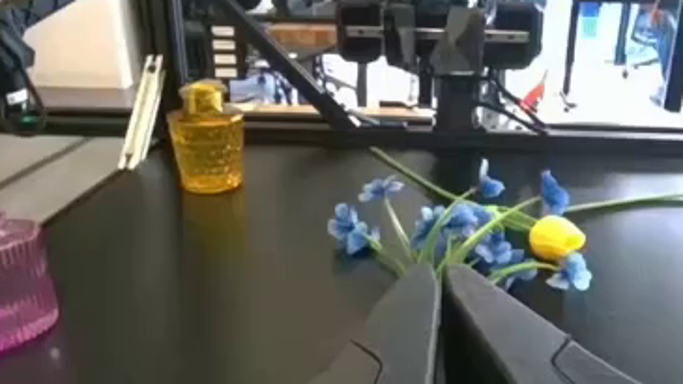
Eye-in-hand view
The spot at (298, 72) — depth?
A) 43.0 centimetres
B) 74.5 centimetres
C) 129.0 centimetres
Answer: B
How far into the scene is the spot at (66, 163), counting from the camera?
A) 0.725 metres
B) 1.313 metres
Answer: A
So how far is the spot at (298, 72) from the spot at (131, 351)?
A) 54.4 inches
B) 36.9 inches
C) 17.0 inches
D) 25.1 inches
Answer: C
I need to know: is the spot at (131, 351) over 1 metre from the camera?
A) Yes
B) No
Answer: B
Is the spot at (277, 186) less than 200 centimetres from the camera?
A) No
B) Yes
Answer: B
